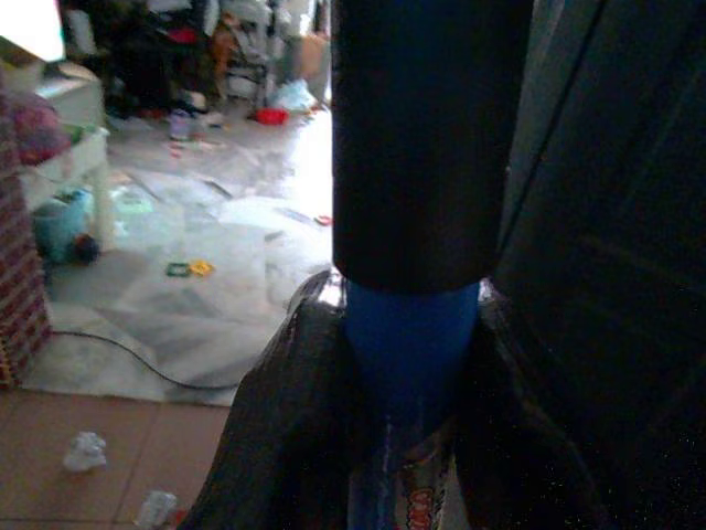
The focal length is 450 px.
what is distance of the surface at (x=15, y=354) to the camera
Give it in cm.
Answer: about 96.4 centimeters
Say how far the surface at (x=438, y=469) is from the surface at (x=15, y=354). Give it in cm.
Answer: about 116.8 centimeters
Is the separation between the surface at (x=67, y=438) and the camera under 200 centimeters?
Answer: yes
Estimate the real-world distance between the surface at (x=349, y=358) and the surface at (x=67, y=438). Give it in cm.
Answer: about 108.7 centimeters
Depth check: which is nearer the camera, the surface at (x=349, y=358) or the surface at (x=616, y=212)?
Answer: the surface at (x=349, y=358)
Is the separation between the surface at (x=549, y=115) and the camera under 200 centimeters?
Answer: yes
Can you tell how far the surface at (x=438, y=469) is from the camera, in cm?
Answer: about 8.1 centimeters
